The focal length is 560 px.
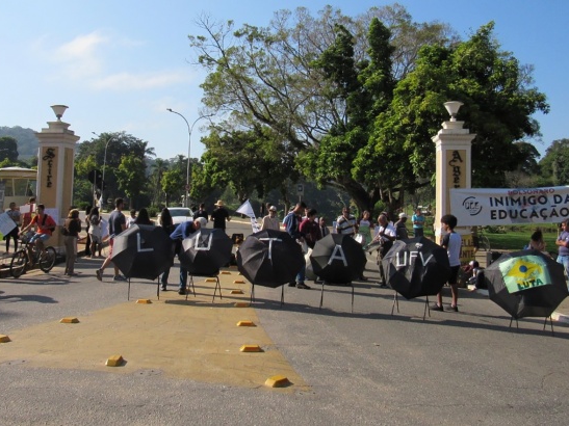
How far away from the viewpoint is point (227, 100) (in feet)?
116

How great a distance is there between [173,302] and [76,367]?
4.27 meters

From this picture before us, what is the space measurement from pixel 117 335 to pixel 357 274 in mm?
4514

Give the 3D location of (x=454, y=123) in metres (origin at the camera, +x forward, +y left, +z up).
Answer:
(16.32, -4.84, 2.58)

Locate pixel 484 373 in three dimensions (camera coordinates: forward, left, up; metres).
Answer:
(6.25, -2.18, -1.76)

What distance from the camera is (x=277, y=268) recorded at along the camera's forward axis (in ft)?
31.3

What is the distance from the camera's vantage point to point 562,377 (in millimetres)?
6291

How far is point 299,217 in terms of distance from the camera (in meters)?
14.4

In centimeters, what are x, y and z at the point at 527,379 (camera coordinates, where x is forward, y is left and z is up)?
(610, -259, -178)

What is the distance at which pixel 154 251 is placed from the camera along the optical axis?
9.78 metres

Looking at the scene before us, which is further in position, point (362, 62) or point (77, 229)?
point (362, 62)

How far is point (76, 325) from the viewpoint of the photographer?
7784mm

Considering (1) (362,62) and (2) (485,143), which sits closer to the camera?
(2) (485,143)

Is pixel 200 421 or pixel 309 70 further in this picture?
pixel 309 70

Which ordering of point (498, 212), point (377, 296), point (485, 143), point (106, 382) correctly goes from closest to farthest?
point (106, 382) < point (377, 296) < point (498, 212) < point (485, 143)

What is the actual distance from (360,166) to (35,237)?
17.1 metres

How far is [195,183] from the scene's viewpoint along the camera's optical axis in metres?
60.9

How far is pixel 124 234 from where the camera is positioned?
388 inches

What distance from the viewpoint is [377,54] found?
29.4 meters

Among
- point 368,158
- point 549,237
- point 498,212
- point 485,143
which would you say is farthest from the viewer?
point 549,237

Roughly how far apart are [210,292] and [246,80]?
81.4ft

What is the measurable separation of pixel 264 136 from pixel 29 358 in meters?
31.1

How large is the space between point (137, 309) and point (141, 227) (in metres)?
1.48
